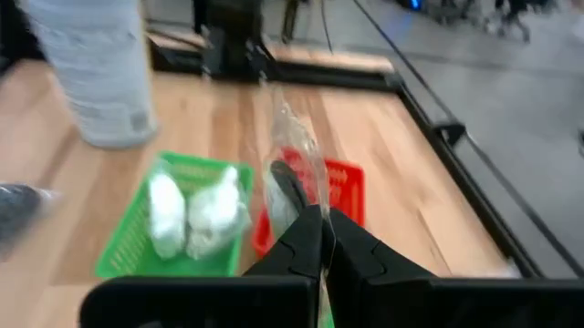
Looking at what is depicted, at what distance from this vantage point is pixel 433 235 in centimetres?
40.7

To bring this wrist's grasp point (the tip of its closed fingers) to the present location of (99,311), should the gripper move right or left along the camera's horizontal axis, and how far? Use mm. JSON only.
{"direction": "left", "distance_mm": 35}

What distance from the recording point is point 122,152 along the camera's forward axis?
40.6 cm

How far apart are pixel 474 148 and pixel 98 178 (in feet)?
8.113

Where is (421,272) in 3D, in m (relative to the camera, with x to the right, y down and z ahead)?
(0.026, 0.022, 0.060)

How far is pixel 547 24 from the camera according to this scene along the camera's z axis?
5217 mm

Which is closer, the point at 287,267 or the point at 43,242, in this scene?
the point at 287,267

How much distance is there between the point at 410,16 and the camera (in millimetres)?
4302

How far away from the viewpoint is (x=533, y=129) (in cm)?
260.1

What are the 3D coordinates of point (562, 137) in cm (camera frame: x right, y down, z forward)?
(240.1, -24.8, 260.2)

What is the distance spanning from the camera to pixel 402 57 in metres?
3.181

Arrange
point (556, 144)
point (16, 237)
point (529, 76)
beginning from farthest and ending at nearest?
point (529, 76) > point (556, 144) > point (16, 237)

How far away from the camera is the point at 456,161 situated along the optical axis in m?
0.511

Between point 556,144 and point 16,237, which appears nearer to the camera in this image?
point 16,237

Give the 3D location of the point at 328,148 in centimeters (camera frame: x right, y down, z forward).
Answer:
(6.0, -2.7, 49.6)

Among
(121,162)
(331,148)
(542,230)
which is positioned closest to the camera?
(121,162)

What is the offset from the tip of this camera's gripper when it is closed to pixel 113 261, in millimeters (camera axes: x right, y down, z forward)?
(-168, 67, 151)

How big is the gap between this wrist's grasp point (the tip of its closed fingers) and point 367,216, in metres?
0.319

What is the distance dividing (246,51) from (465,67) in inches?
140.36

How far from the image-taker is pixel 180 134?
0.454 meters

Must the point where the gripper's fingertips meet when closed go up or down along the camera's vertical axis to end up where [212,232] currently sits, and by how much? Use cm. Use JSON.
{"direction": "down", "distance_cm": 5.2}

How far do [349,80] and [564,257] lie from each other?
1835 mm

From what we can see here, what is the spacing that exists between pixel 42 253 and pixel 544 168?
2895 mm

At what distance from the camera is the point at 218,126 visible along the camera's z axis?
1.585ft

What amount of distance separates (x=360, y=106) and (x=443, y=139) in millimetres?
172

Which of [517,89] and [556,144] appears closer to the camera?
[556,144]

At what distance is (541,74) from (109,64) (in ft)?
15.584
